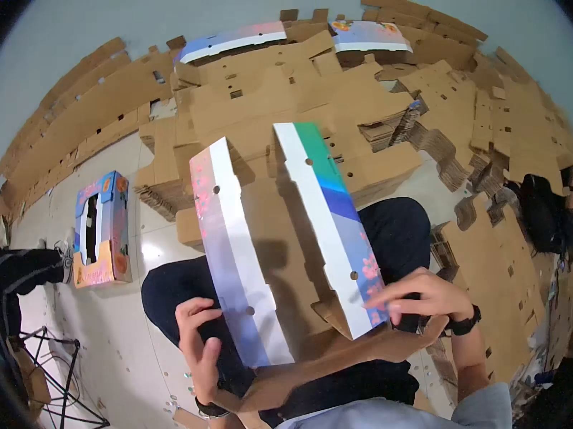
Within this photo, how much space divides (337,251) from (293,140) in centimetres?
20.4

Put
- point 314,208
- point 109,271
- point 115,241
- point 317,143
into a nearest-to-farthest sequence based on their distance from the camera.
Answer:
point 314,208, point 317,143, point 109,271, point 115,241

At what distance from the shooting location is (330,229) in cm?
32.6

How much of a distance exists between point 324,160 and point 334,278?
203mm

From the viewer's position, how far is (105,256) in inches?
19.90

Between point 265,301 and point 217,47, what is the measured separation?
2.789 ft

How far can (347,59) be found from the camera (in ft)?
2.450

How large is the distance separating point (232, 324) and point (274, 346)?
2.95 inches

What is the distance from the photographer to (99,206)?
1.871 feet

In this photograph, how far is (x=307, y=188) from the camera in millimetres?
339

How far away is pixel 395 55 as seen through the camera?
866 mm

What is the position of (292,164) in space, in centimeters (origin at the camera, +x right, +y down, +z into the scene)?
(1.0, -8.2, 35.1)

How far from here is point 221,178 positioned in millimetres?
349

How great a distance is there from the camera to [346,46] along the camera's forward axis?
2.297ft

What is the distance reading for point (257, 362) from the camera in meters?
0.282

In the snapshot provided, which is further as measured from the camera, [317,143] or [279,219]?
[279,219]

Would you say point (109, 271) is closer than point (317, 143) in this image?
No

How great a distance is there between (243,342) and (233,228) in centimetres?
17.9

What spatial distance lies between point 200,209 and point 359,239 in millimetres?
268

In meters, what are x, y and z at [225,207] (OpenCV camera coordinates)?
(-0.096, -0.011, 0.338)

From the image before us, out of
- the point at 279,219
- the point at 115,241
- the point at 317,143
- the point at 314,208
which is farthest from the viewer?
the point at 115,241

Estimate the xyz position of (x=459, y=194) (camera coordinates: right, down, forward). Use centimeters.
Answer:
(71.6, -7.9, 70.2)
